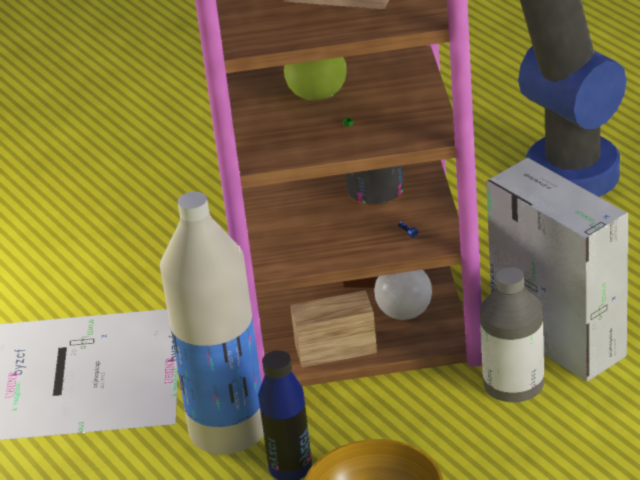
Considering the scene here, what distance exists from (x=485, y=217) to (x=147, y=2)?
2.581 feet

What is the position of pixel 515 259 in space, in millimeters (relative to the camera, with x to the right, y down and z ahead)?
(219, 22, 2122)

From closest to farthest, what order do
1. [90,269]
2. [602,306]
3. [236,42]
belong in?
[236,42] < [602,306] < [90,269]

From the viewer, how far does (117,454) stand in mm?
2089

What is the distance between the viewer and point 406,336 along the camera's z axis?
2.19 m

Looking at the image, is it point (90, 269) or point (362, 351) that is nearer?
point (362, 351)

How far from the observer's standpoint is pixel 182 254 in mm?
1936

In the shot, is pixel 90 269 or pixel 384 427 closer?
pixel 384 427

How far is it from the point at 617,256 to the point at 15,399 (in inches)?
27.79

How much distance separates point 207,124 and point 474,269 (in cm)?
66.2

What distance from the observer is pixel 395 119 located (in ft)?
6.69

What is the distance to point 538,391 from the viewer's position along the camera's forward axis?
6.909 ft

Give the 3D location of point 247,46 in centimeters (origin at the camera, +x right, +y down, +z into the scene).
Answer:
(-7.3, -19.6, 191.1)

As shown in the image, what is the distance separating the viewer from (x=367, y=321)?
213.8 cm

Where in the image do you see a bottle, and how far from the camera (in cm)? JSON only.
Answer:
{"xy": [284, 419], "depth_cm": 197.7}

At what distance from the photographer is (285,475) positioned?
2.02 m

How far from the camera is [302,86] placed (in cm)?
205.0

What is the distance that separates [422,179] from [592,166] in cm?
30.5
